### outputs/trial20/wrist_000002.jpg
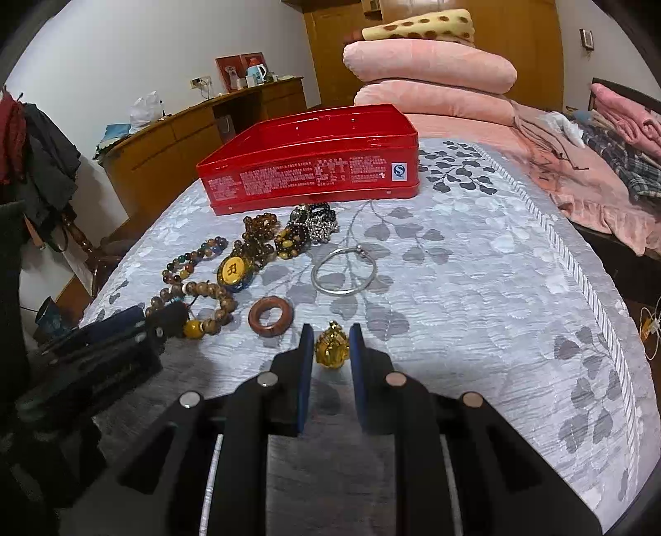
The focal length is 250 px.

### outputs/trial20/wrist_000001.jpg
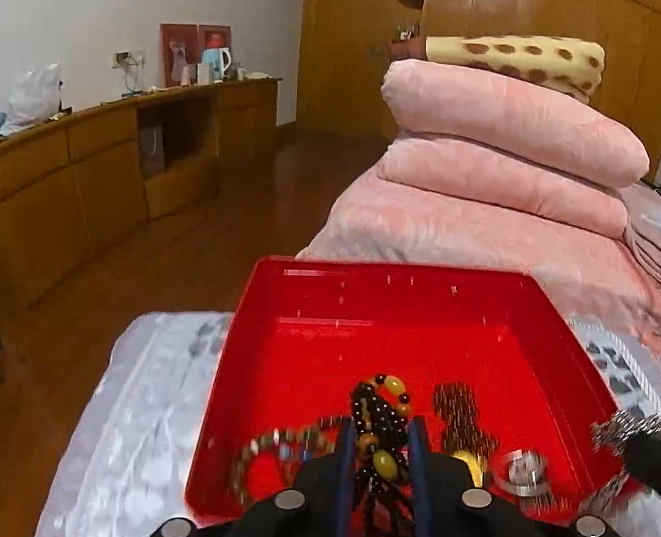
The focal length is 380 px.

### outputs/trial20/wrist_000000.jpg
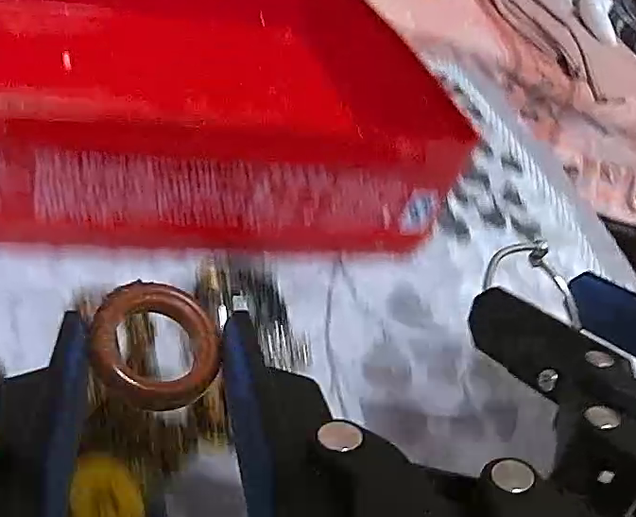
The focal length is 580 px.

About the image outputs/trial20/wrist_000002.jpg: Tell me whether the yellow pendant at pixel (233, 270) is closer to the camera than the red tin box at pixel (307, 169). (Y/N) Y
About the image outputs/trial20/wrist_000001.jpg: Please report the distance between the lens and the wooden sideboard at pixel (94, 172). about 1280 millimeters
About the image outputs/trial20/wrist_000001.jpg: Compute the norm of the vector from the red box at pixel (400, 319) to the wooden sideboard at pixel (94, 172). about 1474 millimeters
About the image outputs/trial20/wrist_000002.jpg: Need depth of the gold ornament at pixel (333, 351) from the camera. about 123 millimeters
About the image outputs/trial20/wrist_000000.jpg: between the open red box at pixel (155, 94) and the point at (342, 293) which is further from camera the open red box at pixel (155, 94)
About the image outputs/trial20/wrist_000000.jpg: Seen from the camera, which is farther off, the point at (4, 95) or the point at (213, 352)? the point at (4, 95)
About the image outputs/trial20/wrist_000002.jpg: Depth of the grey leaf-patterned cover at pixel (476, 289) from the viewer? about 154 millimeters
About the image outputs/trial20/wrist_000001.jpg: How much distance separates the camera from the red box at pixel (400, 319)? about 342 millimeters
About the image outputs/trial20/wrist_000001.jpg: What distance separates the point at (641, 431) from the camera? about 96 millimeters
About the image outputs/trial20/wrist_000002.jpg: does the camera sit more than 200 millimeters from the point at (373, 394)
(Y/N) N
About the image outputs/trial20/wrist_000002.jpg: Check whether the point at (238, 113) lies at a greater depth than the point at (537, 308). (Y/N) Y
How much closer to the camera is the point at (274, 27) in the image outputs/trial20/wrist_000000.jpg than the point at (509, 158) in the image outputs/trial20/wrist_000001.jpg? 352 millimeters
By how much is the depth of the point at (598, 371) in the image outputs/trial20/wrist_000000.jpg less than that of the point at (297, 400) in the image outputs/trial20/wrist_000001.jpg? 151 millimeters
